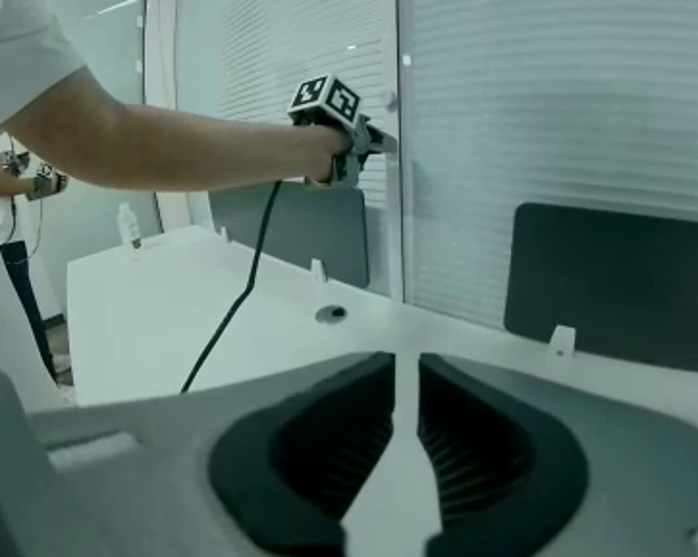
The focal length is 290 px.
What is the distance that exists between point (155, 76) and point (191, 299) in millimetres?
1567

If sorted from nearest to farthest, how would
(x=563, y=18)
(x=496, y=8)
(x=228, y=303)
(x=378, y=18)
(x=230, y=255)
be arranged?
(x=563, y=18)
(x=496, y=8)
(x=378, y=18)
(x=228, y=303)
(x=230, y=255)

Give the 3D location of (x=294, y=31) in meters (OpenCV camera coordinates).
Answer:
(-0.166, -0.602, 0.572)

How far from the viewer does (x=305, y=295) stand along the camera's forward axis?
708mm

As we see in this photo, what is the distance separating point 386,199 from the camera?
22.57 inches

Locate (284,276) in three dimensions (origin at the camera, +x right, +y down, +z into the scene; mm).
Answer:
(-176, -3, 809)

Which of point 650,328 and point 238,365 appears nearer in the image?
point 650,328

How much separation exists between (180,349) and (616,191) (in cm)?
80.1

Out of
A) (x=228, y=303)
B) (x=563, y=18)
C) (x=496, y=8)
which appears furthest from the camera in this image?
(x=228, y=303)

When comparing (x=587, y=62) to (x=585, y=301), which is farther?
(x=585, y=301)

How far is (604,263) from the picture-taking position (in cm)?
32.6

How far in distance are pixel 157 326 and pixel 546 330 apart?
0.778m

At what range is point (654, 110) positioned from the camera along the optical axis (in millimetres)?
215

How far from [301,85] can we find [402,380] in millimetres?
472

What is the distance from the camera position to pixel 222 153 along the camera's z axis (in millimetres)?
295

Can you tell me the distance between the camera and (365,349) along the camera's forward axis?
52.4 centimetres

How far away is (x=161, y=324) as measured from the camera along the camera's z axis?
0.631 m

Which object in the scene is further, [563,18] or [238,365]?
[238,365]

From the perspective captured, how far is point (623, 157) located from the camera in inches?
10.73

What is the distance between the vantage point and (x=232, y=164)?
309 mm

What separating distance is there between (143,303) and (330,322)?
503 mm

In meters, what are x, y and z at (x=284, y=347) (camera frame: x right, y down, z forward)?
(-0.120, 0.129, 0.555)

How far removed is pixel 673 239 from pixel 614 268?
0.316 feet
